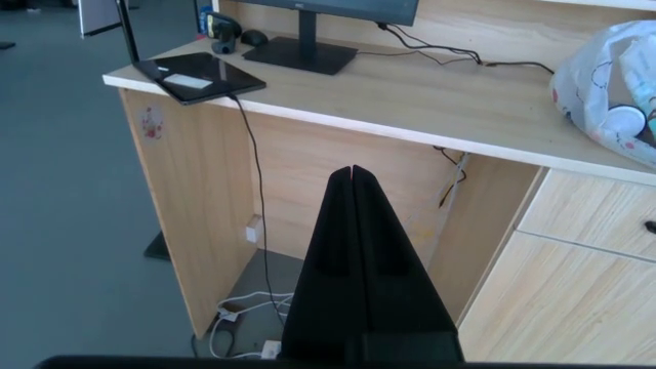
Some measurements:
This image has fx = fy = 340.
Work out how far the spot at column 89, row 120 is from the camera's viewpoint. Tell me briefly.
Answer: From the viewpoint of this photo, the spot at column 89, row 120 is 2.206 meters away.
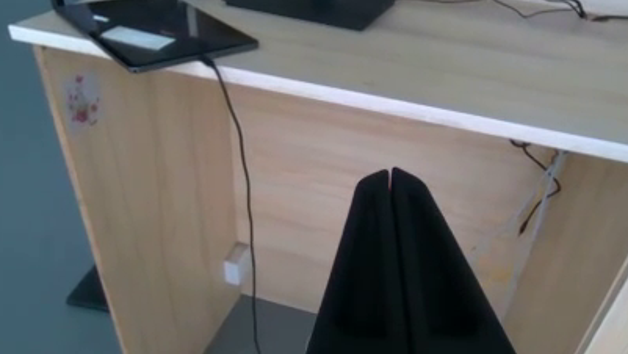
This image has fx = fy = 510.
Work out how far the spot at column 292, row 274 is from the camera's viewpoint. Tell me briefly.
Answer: From the viewpoint of this photo, the spot at column 292, row 274 is 1.451 meters away.
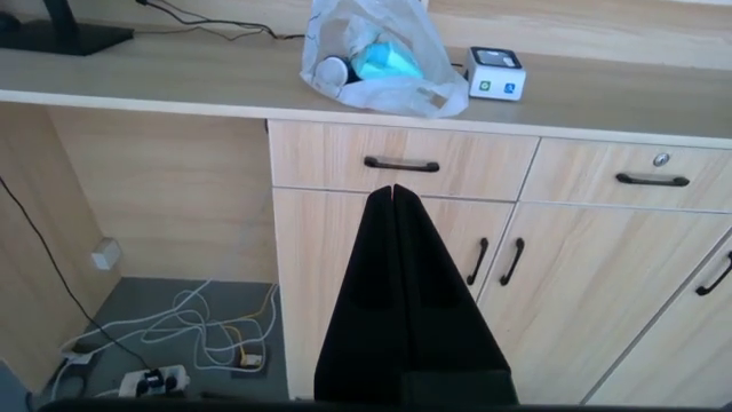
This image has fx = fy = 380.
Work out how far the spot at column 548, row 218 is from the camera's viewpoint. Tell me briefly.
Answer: From the viewpoint of this photo, the spot at column 548, row 218 is 0.740 meters away.
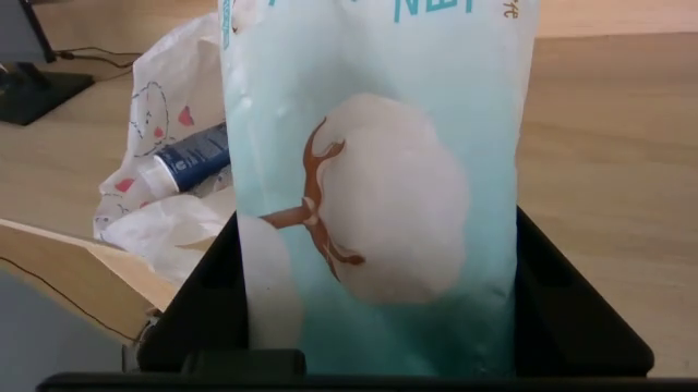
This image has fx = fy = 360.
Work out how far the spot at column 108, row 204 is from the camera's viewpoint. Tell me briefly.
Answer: From the viewpoint of this photo, the spot at column 108, row 204 is 0.391 meters away.
